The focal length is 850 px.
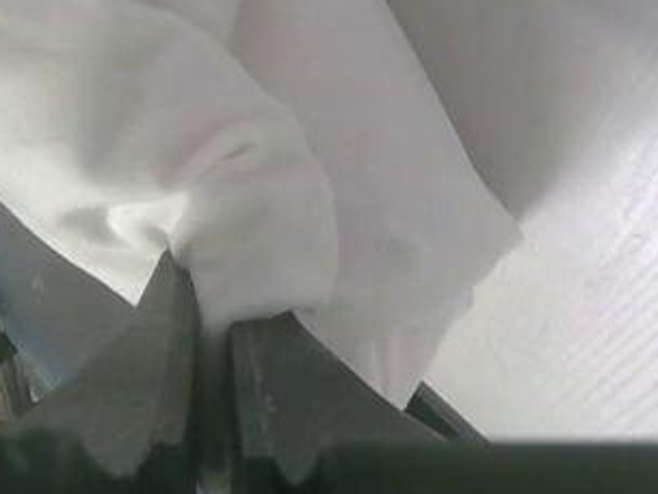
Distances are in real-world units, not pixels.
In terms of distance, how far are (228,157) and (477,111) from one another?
129 mm

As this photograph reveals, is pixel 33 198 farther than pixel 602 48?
No

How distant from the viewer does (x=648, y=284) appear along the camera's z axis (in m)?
0.232

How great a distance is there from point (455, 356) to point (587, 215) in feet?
0.323

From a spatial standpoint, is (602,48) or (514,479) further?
(602,48)

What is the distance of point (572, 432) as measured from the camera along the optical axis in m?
0.293

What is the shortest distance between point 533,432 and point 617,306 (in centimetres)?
7.9

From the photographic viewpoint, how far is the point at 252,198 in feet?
0.398

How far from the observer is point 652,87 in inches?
7.68

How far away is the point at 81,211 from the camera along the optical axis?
13.1 cm

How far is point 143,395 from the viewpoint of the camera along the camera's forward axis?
83 millimetres

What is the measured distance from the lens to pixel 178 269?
0.121 m

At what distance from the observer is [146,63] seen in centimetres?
12.6

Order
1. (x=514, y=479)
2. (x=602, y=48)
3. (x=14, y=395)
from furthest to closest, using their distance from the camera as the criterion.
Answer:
(x=14, y=395) > (x=602, y=48) > (x=514, y=479)

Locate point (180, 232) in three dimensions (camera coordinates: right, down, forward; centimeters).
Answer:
(-2.2, -0.2, 12.2)

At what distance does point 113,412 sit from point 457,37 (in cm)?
17.3

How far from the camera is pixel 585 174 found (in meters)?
0.224

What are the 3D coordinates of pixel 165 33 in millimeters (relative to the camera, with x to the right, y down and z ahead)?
(-26, -33, 128)

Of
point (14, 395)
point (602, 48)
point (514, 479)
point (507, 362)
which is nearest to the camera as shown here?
point (514, 479)

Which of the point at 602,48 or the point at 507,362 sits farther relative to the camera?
the point at 507,362

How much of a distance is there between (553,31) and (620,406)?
4.77 inches

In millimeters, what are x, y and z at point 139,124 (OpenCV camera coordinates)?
(-29, -18, 124)

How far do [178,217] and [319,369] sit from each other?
0.039m
